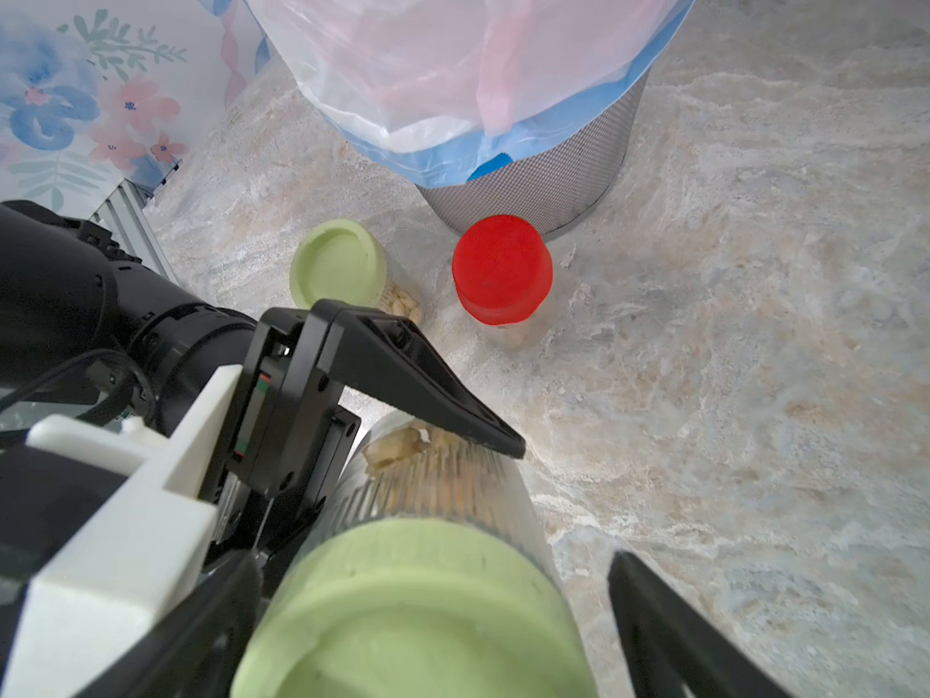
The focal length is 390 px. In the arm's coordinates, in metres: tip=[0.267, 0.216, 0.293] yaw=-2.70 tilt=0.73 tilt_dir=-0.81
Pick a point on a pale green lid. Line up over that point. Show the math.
Pale green lid: at (415, 609)
Going straight down, the gripper lands at: (442, 572)
Error right in the image ≈ 0.000 m
Error up in the image ≈ -0.001 m
Image right, in the arm's axes = (cos(yaw), sin(yaw)) = (cos(-2.70), sin(-2.70)) = (-0.904, -0.427)
Image up, in the arm's axes = (-sin(yaw), cos(yaw)) = (0.427, -0.904)
Move = error right · image right + error up · image up = 0.000 · (-0.904, -0.427) + (-0.001) · (0.427, -0.904) = (0.000, 0.001) m
Goal = tip + move = (0.267, 0.216) + (0.000, 0.001) = (0.267, 0.217) m
Length of the move = √(0.000² + 0.001²) = 0.001 m
Lined up already (within 0.02 m)? 0.001 < 0.02, so yes
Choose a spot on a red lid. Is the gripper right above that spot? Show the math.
Red lid: at (501, 259)
Going straight down, the gripper lands at: (442, 572)
Error right in the image ≈ -0.002 m
Error up in the image ≈ 0.146 m
Image right, in the arm's axes = (cos(yaw), sin(yaw)) = (cos(-2.70), sin(-2.70)) = (-0.904, -0.427)
Image up, in the arm's axes = (-sin(yaw), cos(yaw)) = (0.427, -0.904)
Move = error right · image right + error up · image up = -0.002 · (-0.904, -0.427) + 0.146 · (0.427, -0.904) = (0.064, -0.131) m
Goal = tip + move = (0.267, 0.216) + (0.064, -0.131) = (0.331, 0.085) m
Length of the move = √(0.064² + (-0.131)²) = 0.146 m
Lined up (within 0.02 m)? 0.146 ≥ 0.02, so no
